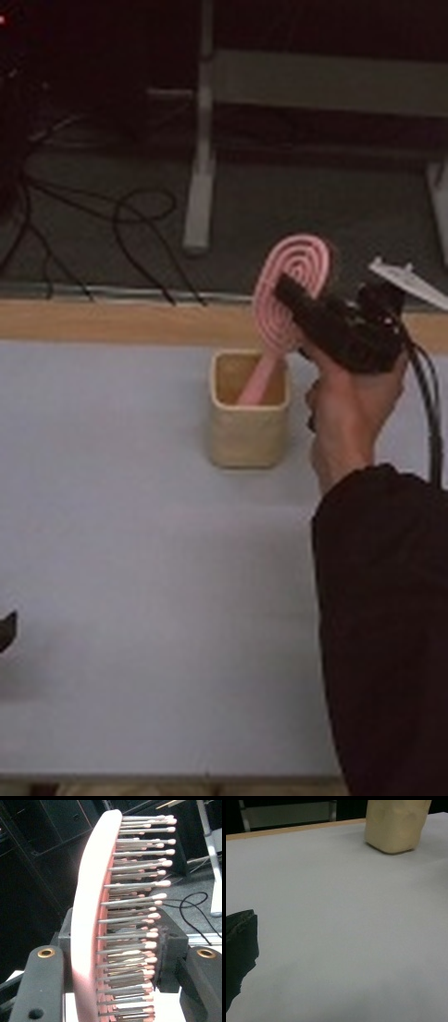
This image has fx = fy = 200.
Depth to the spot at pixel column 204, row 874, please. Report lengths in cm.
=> Roughly 165.1 cm.
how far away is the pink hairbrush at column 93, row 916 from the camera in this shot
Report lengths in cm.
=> Roughly 7.1 cm.
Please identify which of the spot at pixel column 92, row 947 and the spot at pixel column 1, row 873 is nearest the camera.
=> The spot at pixel column 92, row 947.
